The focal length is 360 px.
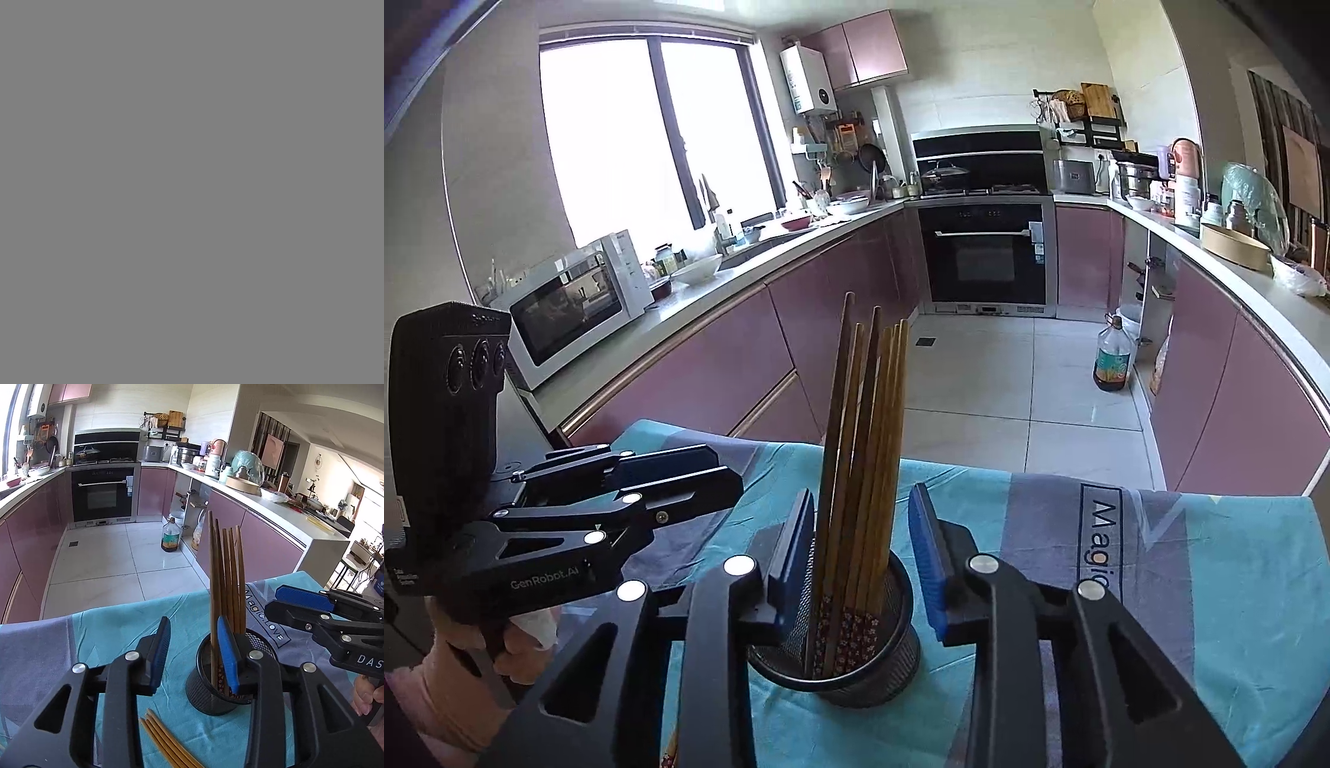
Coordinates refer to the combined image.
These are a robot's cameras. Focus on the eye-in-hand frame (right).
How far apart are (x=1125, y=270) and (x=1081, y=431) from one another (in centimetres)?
95.7

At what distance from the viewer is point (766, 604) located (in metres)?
0.068

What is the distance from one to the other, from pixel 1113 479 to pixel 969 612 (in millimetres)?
1321

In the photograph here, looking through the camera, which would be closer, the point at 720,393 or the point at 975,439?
the point at 720,393

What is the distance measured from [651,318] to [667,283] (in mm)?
293

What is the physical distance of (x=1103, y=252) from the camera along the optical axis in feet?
5.250

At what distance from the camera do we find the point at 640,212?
1181 millimetres

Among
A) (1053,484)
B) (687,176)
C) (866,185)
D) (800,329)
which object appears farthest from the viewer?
(866,185)

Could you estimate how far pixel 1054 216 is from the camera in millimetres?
1616

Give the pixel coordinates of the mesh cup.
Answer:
(851, 662)

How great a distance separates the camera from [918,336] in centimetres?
215.3

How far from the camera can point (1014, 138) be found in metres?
1.731

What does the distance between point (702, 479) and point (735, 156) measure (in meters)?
2.206

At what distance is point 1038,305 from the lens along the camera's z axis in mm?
2013

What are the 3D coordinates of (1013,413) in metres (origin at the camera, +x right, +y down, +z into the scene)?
(0.646, 0.021, 1.432)

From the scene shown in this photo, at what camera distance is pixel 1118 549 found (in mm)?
209

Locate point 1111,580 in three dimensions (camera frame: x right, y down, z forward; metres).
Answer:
(0.183, 0.125, 0.195)

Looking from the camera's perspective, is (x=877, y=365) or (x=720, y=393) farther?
(x=720, y=393)
